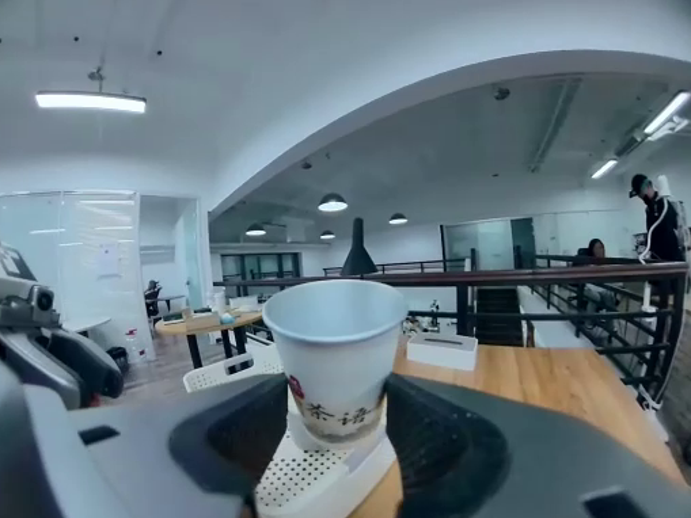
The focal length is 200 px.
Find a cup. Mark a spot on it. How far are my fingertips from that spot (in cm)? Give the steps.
Where the fingertips would meet: pixel (323, 370), depth ≈ 10.7 cm
Cup: pixel (334, 351), depth ≈ 6.0 cm
Forward = object depth - fingertip depth = 6.0 - 10.7 = -4.7 cm
Right of the fingertips ≈ 0.7 cm
Down from the fingertips ≈ -2.9 cm
Total distance = sqrt(forward^2 + right^2 + down^2) = sqrt((-4.7)^2 + 0.7^2 + (-2.9)^2) = 5.6 cm
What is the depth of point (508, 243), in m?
4.623
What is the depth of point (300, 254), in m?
6.390
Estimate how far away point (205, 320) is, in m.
1.200
